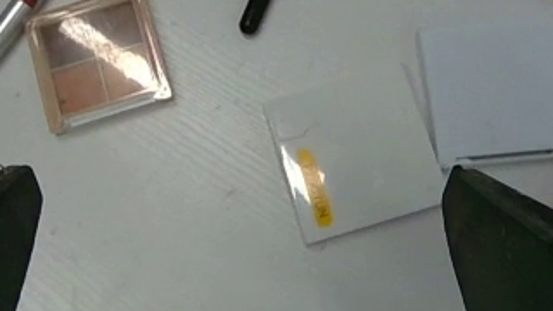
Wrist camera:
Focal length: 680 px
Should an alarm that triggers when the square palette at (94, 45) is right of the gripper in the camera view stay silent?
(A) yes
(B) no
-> A
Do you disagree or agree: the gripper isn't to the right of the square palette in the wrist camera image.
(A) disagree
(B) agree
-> A
